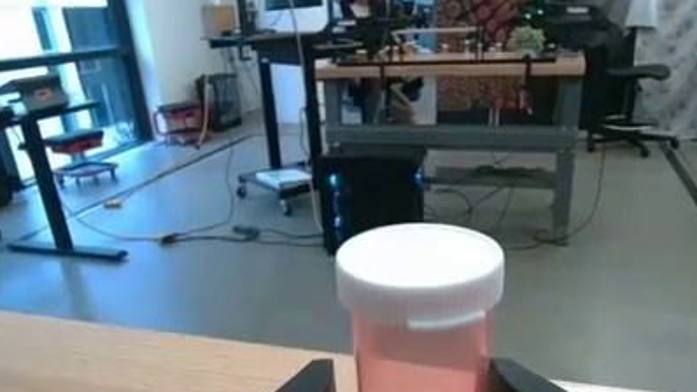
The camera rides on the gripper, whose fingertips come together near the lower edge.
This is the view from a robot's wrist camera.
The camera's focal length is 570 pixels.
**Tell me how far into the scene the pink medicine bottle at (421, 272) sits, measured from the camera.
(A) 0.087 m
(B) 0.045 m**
(A)

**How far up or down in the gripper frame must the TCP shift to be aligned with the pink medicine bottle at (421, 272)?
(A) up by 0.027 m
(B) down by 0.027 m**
(A)

